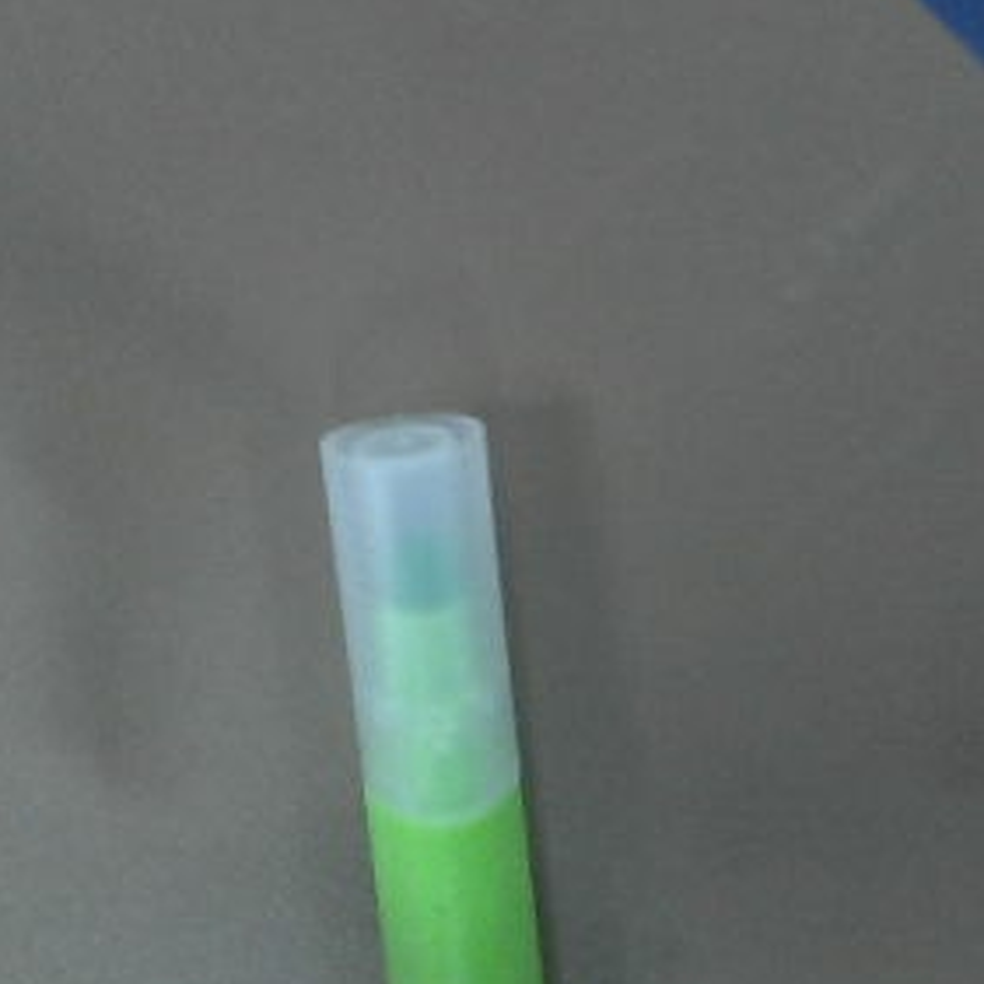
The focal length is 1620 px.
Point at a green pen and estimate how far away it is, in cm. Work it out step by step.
Pixel: (411, 481)
Edges: (362, 764), (515, 745)
Span in pixels = √((515 - 362)² + (764 - 745)²) = 154 px
Physical span ≈ 1.5 cm
Distance = focal length · physical span / span in pixels = 1620 · 1.5 / 154 = 15.8 cm
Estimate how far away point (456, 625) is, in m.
0.151
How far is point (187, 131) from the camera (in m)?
0.155
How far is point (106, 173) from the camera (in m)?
0.155
